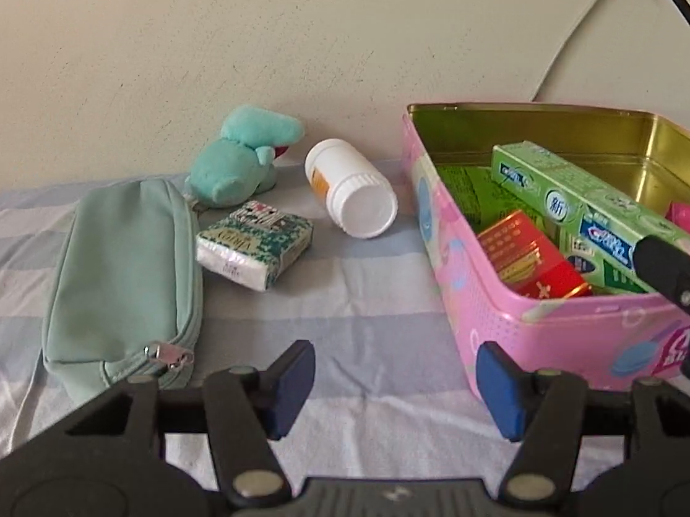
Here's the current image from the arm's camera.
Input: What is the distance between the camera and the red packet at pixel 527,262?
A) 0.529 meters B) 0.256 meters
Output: B) 0.256 meters
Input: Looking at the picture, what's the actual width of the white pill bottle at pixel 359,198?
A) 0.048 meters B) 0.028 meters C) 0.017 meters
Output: A) 0.048 meters
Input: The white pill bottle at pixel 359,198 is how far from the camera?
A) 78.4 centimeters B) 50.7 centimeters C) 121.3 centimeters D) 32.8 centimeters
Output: D) 32.8 centimeters
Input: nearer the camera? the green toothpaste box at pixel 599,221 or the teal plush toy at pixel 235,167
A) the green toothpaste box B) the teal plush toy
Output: A) the green toothpaste box
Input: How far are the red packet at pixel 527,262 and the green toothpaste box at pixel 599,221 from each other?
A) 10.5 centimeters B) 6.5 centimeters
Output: B) 6.5 centimeters
